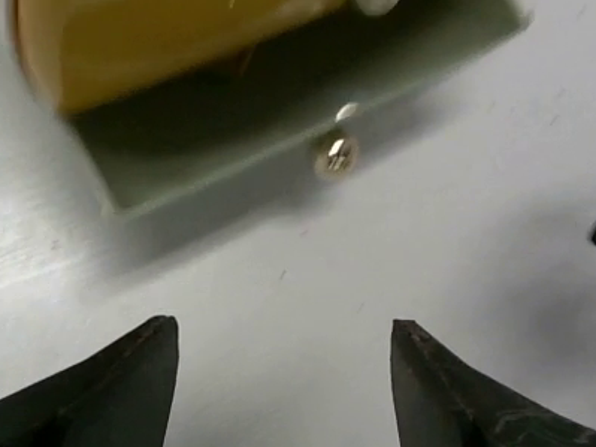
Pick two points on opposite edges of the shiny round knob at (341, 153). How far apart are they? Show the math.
Physical span ≈ 2.0 cm
Edges: (315, 153), (359, 153)
Span in pixels = 359 − 315 = 44 px
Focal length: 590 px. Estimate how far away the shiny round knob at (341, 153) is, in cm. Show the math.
Depth = focal length × physical span ÷ span in pixels = 590 × 2.0 ÷ 44 = 26.8 cm
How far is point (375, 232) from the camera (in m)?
0.334
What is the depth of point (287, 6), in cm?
20.6
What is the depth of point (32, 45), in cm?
15.9
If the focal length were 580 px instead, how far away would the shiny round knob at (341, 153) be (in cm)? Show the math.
Depth = focal length × physical span ÷ span in pixels = 580 × 2.0 ÷ 44 = 26.4 cm
